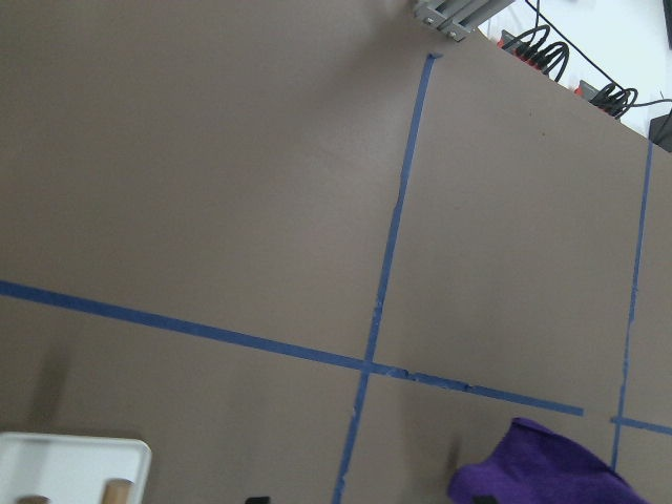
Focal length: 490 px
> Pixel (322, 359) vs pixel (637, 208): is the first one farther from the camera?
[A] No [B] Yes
A
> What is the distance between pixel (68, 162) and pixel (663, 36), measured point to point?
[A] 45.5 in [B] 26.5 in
A
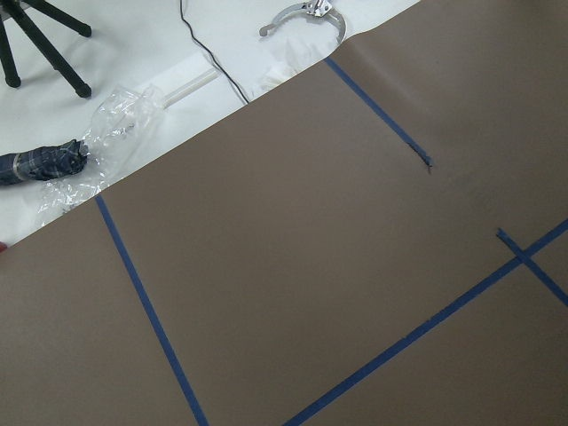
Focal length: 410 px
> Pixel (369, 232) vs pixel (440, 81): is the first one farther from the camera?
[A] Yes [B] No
B
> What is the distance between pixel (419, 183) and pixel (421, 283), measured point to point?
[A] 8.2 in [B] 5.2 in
B
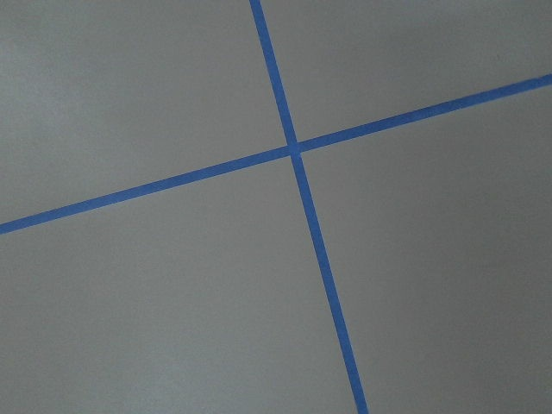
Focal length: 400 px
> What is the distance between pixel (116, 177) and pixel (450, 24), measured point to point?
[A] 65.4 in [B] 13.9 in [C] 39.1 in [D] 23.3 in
B
